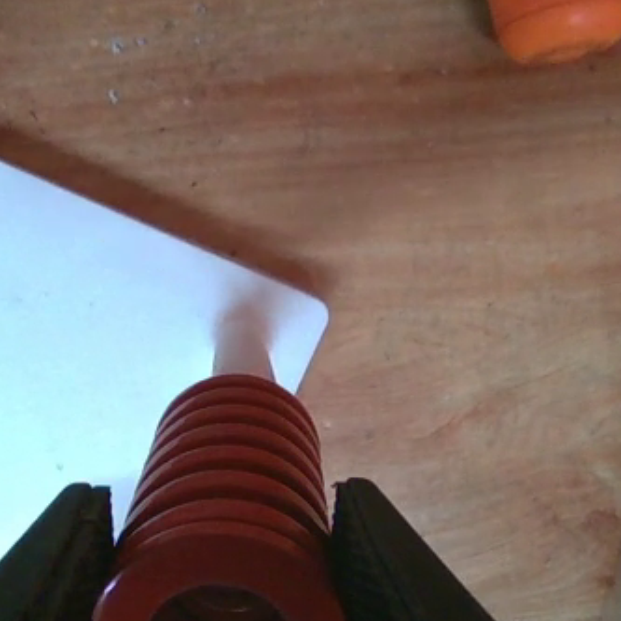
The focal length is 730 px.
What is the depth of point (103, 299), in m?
0.202
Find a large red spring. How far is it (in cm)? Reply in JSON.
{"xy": [217, 614], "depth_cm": 9.2}
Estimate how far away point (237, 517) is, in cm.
8.5
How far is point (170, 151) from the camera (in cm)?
21.5
